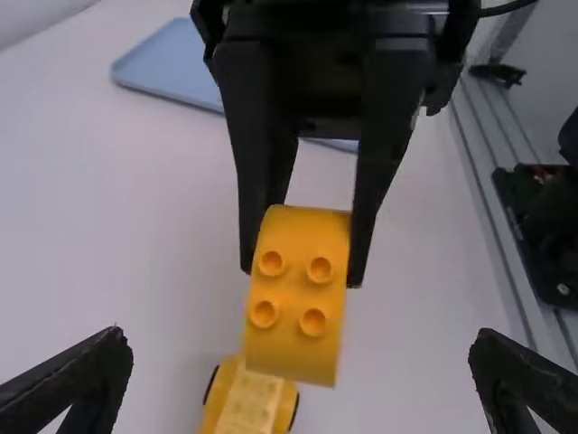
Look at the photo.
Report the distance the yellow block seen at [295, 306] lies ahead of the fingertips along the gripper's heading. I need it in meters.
0.017 meters
